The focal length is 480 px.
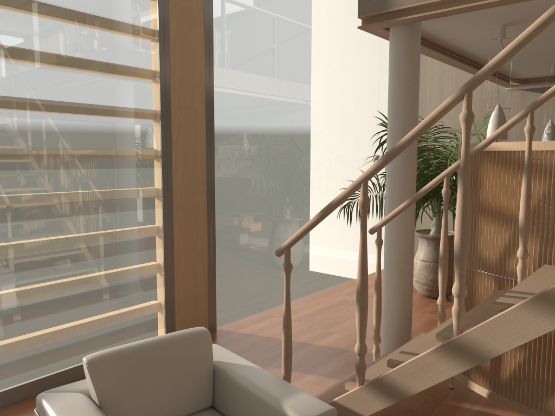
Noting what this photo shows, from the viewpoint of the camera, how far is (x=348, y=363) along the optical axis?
144 inches

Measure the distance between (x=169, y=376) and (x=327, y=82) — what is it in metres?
4.12

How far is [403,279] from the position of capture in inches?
128

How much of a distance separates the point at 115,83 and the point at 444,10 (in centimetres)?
224

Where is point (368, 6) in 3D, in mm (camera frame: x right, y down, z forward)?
(587, -1302, 3108)

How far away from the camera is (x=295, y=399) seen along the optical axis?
76.2 inches

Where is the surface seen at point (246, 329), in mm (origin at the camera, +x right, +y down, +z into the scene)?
(-284, 1102, 4374)

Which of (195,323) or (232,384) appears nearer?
(232,384)

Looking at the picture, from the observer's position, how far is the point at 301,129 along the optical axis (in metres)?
5.14

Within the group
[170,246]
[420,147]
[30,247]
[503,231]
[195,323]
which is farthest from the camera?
[420,147]

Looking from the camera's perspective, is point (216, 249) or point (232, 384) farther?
point (216, 249)

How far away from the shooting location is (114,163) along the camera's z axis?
347 centimetres

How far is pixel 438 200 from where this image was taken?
5.31m

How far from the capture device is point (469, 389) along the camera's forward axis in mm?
3232

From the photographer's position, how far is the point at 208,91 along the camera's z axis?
410 centimetres

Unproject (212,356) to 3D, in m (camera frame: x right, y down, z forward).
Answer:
(-0.31, 0.70, 2.26)

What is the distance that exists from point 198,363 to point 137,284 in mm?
1655

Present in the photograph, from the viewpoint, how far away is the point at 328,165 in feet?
18.3

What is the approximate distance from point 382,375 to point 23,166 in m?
2.45

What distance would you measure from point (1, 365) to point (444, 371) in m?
2.63

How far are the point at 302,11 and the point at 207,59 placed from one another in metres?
1.50

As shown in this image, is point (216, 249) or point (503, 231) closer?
point (503, 231)

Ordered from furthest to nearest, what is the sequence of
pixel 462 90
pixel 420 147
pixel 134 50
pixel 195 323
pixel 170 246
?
pixel 420 147, pixel 195 323, pixel 170 246, pixel 134 50, pixel 462 90
